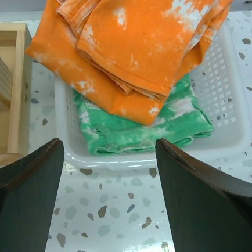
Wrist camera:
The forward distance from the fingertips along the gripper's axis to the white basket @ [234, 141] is 0.091m.
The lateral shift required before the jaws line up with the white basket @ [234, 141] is 0.172m right.
